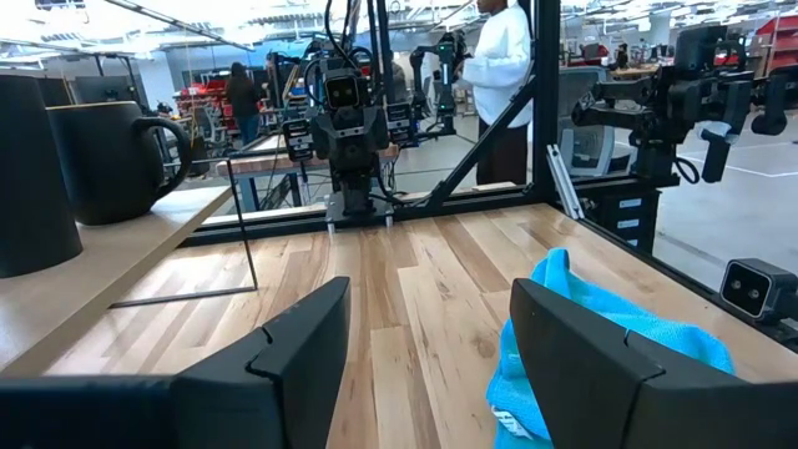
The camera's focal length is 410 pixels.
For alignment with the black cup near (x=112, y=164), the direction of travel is left.
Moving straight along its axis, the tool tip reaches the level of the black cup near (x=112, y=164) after 27.1 centimetres.
